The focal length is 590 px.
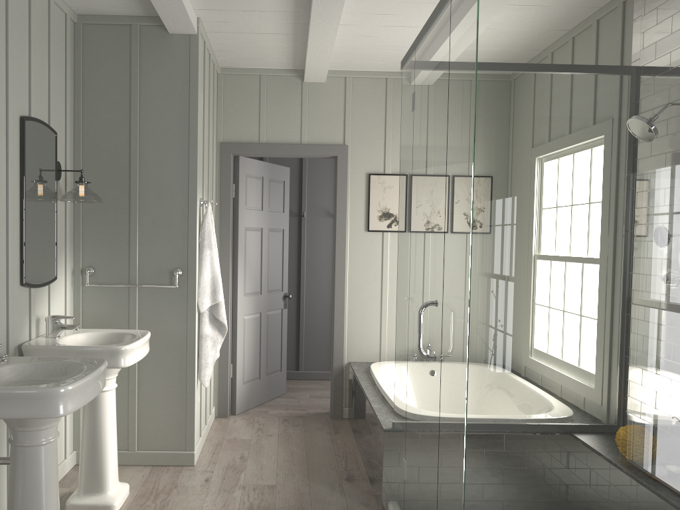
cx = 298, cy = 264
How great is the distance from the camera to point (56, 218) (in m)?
3.30

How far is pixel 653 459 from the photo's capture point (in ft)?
6.11

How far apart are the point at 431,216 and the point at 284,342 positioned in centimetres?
330

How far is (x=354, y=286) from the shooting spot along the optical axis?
471cm

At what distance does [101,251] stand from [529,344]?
8.78 ft

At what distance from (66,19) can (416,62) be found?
211cm

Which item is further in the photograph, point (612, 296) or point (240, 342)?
point (240, 342)

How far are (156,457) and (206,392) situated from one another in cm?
65

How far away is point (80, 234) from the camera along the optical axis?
3626 mm

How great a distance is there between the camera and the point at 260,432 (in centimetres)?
437

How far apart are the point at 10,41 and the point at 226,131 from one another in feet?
6.73

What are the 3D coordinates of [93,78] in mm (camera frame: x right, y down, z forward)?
(-1261, -1138, 3602)

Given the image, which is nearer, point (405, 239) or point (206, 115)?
point (405, 239)

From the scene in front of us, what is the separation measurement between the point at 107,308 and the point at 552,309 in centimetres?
270

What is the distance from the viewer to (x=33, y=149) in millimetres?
2995

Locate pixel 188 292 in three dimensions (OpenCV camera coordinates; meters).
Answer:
(-0.69, 0.18, 3.66)

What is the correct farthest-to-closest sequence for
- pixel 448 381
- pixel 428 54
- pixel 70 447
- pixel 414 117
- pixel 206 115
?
pixel 206 115 → pixel 70 447 → pixel 414 117 → pixel 428 54 → pixel 448 381

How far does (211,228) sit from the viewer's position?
3.78 m

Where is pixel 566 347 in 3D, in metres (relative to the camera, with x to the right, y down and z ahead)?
(0.84, 0.26, 1.84)

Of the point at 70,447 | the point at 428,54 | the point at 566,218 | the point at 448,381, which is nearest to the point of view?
the point at 566,218

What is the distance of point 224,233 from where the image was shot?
15.3ft

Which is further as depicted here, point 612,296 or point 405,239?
point 405,239

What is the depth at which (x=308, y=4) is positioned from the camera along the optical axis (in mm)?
3359
